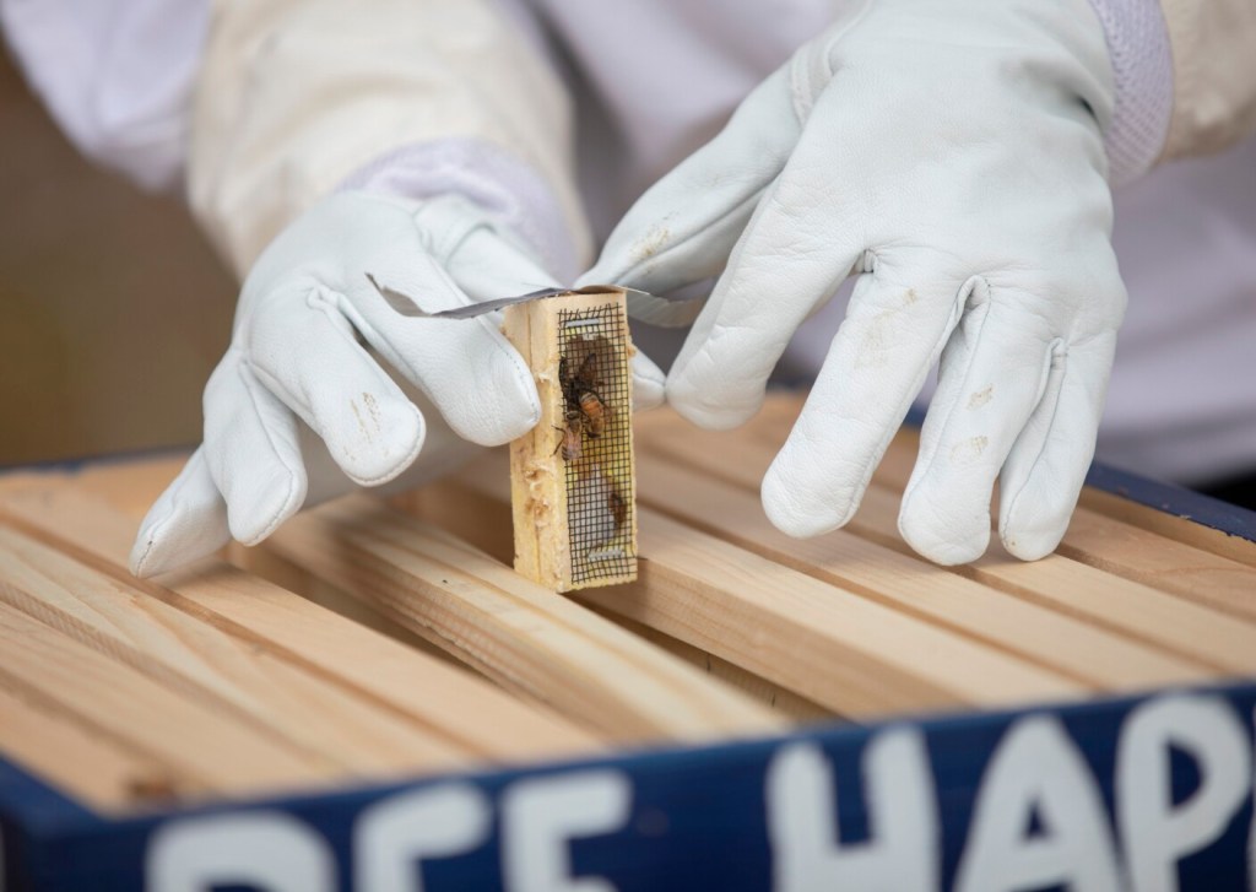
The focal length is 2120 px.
Q: The point at <534, 738> or the wire mesh screen: which one is nearer the camera?
(A) the point at <534, 738>
(B) the wire mesh screen
A: (A)
Q: So is the white leather glove at pixel <330, 377> further from the camera than 20 cm, would you say?
(A) No
(B) Yes
A: (B)
Q: distance the wood slat at pixel <802, 627> and the white leather glove at pixel <330, 377>
(A) 5.4 cm
(B) 8.8 cm
(C) 3.3 cm
(D) 14.5 cm
A: (D)
Q: In this picture, how far from the camera is the wood slat at pixel <802, 627>?
(A) 534.3 cm
(B) 246.1 cm
(C) 113.3 cm
(D) 52.2 cm
A: (D)
